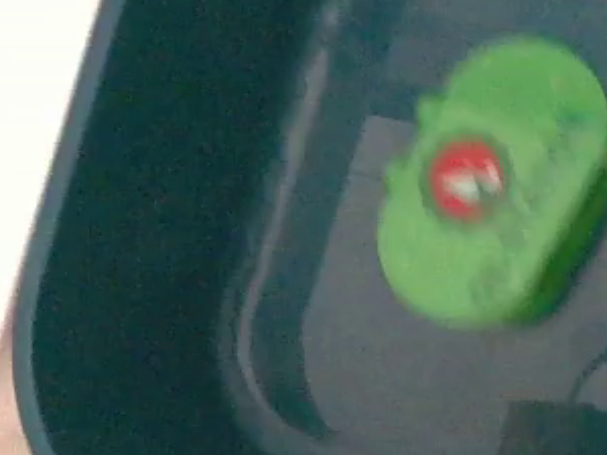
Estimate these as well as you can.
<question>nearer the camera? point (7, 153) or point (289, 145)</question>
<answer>point (289, 145)</answer>
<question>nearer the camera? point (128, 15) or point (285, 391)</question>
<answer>point (128, 15)</answer>
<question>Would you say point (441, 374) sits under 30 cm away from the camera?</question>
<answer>yes</answer>
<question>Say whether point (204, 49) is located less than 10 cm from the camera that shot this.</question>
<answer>no</answer>
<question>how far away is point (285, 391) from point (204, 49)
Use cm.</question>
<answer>9.0</answer>
